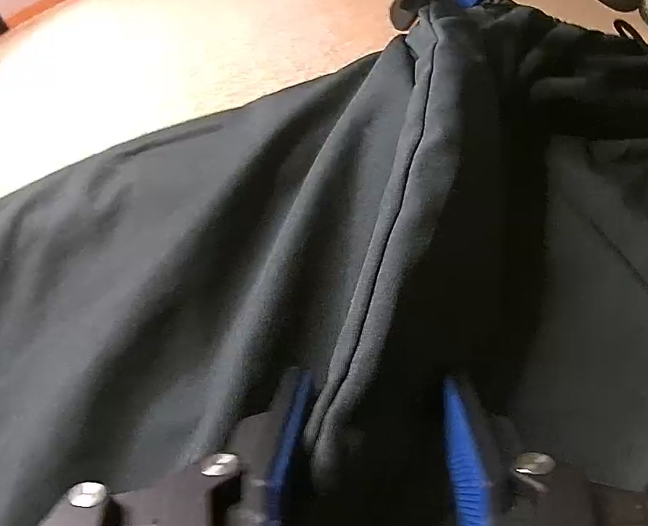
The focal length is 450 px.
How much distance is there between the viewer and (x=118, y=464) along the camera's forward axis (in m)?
0.119

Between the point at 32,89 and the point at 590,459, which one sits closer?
the point at 590,459

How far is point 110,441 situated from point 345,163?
0.121 m

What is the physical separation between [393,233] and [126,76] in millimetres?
231

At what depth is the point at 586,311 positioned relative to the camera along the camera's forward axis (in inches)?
5.48

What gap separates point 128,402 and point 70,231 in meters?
0.086

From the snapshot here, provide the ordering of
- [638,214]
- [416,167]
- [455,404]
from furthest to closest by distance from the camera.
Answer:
1. [638,214]
2. [416,167]
3. [455,404]

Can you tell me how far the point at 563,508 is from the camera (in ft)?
0.195

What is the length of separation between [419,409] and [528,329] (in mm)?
53

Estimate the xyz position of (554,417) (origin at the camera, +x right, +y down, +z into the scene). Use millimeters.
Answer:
(70, 48, 120)

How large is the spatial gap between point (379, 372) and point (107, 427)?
0.291ft

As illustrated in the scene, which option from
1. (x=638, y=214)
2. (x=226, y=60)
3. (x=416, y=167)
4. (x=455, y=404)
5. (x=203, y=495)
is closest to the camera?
(x=203, y=495)

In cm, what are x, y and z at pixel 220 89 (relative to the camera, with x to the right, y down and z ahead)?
(-6.1, -9.7, 23.8)

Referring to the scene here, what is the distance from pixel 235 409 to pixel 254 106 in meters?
0.146

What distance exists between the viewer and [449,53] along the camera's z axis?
151 millimetres

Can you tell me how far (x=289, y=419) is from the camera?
0.094 metres

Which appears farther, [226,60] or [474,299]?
[226,60]

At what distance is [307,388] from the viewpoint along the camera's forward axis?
0.106m

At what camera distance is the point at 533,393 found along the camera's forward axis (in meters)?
0.125

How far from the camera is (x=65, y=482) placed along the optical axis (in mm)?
113

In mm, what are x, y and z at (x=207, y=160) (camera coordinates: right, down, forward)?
(-51, -44, 189)

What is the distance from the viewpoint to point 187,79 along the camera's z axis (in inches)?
9.69

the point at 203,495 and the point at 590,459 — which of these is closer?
the point at 203,495
